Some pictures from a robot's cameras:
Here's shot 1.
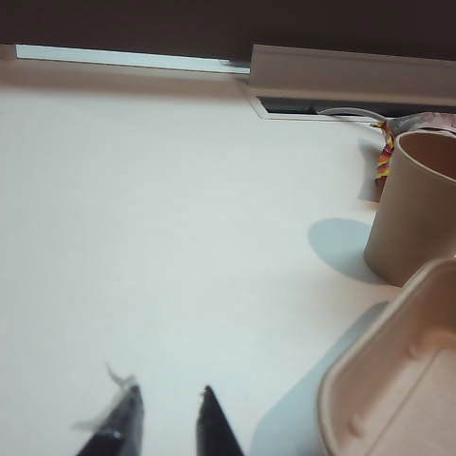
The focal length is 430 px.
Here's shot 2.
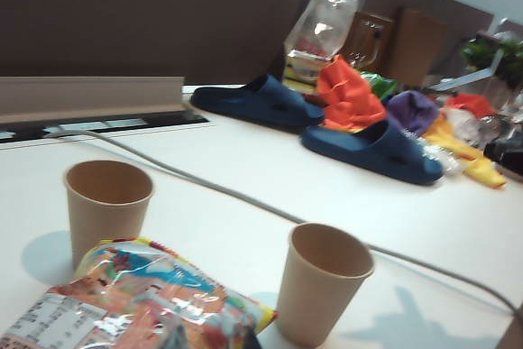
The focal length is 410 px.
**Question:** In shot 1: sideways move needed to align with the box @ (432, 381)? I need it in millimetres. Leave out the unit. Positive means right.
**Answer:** +136

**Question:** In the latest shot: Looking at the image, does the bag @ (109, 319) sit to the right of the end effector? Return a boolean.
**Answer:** False

